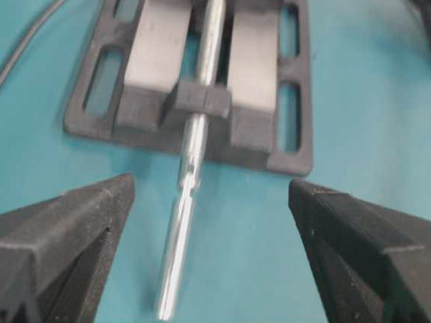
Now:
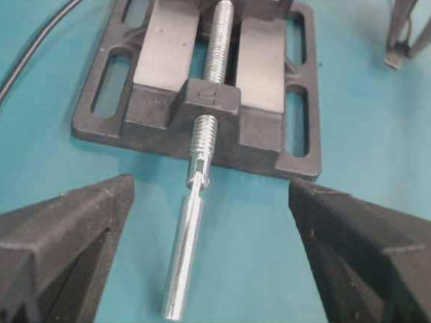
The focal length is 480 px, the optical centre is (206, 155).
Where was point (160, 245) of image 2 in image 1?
[153, 243]
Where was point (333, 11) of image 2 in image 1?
[327, 2]
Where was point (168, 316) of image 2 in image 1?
[160, 315]
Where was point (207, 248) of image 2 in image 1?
[199, 246]
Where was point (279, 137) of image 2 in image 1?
[270, 134]
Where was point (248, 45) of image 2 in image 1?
[240, 41]
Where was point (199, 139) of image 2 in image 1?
[190, 140]
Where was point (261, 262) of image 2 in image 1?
[253, 259]
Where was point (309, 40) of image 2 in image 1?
[302, 32]
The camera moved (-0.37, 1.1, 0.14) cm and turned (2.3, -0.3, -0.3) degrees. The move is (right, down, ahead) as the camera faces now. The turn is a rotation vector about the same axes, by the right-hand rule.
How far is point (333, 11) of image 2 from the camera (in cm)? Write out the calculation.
Same point in image 1: (327, 2)
Lens distortion: small
Without the rotation = (327, 2) rotated by (-2.3, 0.3, 0.3) degrees = (329, 23)
Parallax in y = 23 - 11 = 12 px
Pixels from centre = 23 - 155 = -132 px
Depth = (focal length * move down - pixels from centre * move ahead) / parallax = (480 * 1.1 - (-132) * 0.14) / 12 = (528 - (-18.48)) / 12 = 546.48 / 12 = 45.5 cm
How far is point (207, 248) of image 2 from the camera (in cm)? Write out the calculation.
Same point in image 1: (199, 246)
Lens distortion: small
Without the rotation = (199, 246) rotated by (-2.3, 0.3, 0.3) degrees = (201, 266)
Parallax in y = 266 - 248 = 18 px
Pixels from centre = 266 - 155 = 111 px
Depth = (focal length * move down - pixels from centre * move ahead) / parallax = (480 * 1.1 - 111 * 0.14) / 18 = (528 - 15.54) / 18 = 512.46 / 18 = 28.5 cm
